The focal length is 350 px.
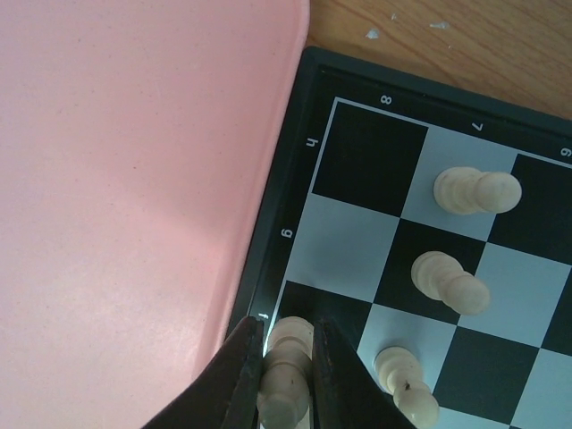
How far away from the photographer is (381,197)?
11.9cm

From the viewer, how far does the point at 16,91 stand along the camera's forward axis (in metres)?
0.130

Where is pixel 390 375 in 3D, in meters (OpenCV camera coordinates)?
(0.035, 0.054, 0.117)

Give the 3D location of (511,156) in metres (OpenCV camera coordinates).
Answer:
(0.076, -0.019, 0.117)

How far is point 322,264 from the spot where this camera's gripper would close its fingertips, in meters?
0.033

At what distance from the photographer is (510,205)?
0.092 metres

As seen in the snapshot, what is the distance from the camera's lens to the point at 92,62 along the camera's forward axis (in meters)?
0.129

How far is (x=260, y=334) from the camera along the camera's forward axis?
0.257 feet

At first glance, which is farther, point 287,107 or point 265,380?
point 287,107

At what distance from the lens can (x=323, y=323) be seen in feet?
0.273

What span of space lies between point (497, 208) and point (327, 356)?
0.062 m

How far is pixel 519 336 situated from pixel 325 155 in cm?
9.5

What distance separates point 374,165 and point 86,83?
11.0 centimetres

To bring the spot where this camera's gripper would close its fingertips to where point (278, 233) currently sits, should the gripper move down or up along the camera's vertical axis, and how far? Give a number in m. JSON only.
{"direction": "up", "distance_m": 0.027}

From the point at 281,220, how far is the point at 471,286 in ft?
0.200

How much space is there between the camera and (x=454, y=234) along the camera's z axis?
0.120 meters

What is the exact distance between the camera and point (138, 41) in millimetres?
127

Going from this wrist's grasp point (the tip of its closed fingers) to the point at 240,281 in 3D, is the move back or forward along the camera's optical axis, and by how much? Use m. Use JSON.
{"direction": "forward", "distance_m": 0.030}

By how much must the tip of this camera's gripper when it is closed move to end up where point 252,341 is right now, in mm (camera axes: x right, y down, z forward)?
(-8, -7, -22)

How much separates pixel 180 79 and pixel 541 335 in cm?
16.1

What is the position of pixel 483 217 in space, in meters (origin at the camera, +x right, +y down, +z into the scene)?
(0.068, 0.001, 0.119)

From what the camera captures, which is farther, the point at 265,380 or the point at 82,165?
the point at 82,165

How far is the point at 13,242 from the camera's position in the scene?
13.8cm
